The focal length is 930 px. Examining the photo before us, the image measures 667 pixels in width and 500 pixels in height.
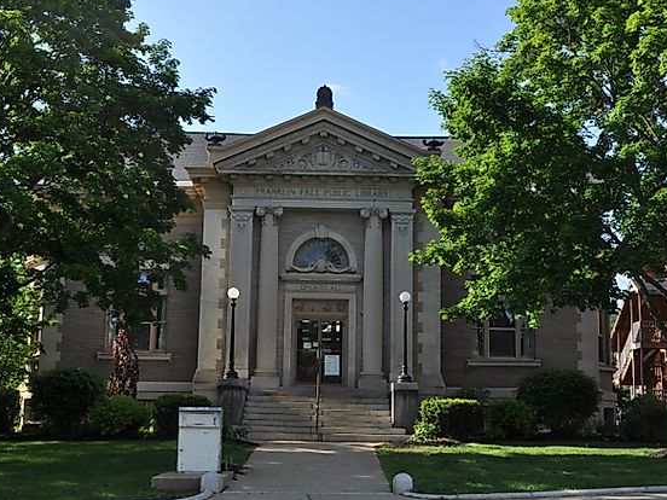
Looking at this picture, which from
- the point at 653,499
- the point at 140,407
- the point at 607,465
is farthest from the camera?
the point at 140,407

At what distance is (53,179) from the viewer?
20109 mm

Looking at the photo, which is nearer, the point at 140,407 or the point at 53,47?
the point at 53,47

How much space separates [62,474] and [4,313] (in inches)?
299

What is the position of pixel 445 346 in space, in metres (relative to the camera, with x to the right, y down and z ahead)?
(3.70, 3.18, 30.93)

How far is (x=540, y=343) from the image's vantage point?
31.0m

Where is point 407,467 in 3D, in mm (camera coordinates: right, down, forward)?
(1437, 4212, 18123)

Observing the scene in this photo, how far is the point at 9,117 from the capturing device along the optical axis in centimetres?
1923

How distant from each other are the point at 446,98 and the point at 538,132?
2983 mm

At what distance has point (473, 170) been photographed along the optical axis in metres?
21.1

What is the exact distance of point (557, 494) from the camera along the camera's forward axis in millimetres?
14346

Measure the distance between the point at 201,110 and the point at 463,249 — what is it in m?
6.93

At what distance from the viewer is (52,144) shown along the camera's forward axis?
62.7 feet

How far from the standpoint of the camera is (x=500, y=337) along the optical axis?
1232 inches

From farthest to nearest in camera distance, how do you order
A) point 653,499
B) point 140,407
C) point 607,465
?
point 140,407 > point 607,465 > point 653,499

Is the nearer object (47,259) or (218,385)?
(47,259)

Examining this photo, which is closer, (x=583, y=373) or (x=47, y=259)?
(x=47, y=259)

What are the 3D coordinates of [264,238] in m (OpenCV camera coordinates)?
(-2.23, -0.37, 29.94)

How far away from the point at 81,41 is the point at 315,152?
11.5 metres

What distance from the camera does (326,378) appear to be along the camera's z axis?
29885mm

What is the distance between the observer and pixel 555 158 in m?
19.3

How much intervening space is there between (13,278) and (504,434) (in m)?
14.2

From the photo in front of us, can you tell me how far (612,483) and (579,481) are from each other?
1.80 feet
